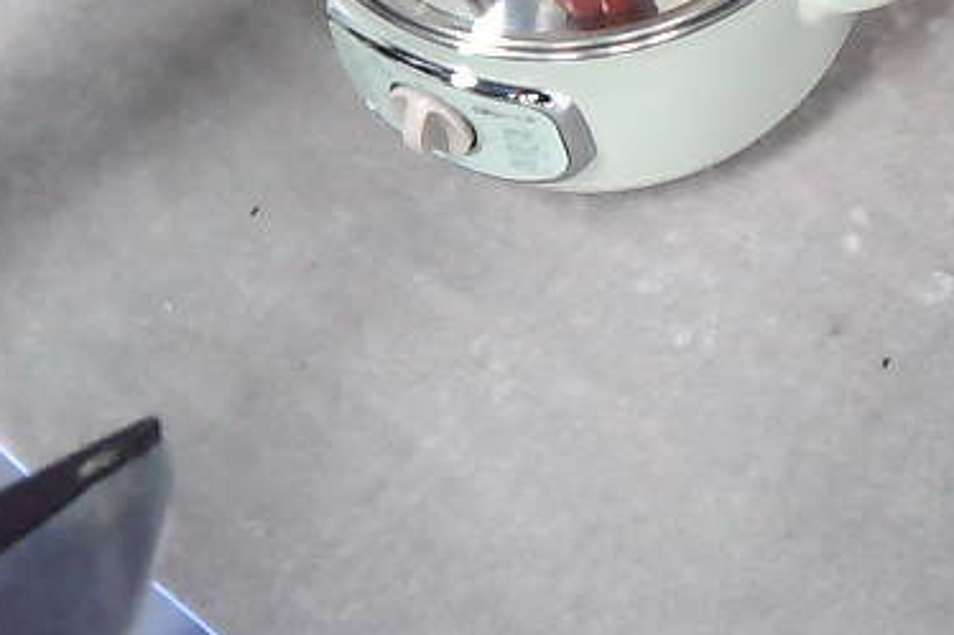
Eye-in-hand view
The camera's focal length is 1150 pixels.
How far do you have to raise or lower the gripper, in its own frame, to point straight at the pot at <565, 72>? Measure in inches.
The gripper's vertical error to the pot at <565, 72>, expressed in its own frame, is 1 inch down.
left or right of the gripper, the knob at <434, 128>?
The knob at <434, 128>? left.
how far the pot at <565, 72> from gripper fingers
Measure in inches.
Looks like 12 inches.
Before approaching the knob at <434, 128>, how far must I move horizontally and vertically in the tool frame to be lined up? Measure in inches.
It's 2 inches to the left and 2 inches down in the gripper's frame.
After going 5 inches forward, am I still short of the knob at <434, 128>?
yes
